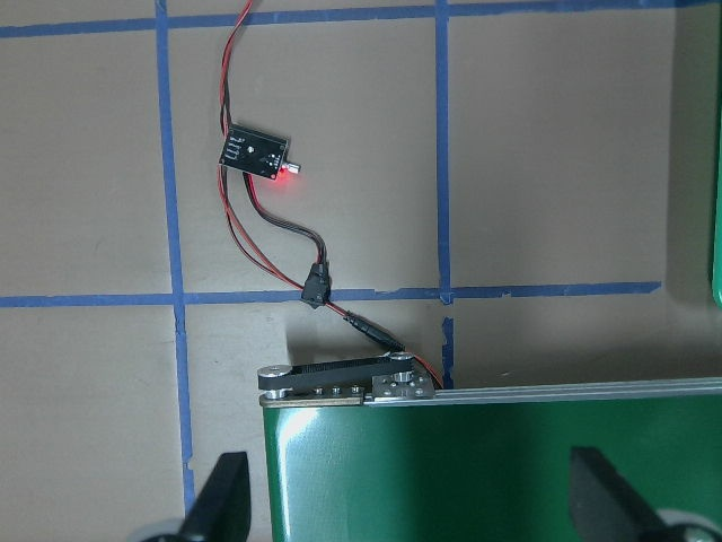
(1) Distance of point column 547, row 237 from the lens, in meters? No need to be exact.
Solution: 0.45 m
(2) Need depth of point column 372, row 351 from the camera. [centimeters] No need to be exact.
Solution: 47 cm
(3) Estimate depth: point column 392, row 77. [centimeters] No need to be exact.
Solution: 45 cm
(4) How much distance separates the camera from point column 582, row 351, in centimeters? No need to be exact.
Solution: 46 cm
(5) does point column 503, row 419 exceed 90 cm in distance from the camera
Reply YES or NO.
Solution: NO
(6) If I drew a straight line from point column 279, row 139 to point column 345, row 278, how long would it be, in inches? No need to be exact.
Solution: 5 in
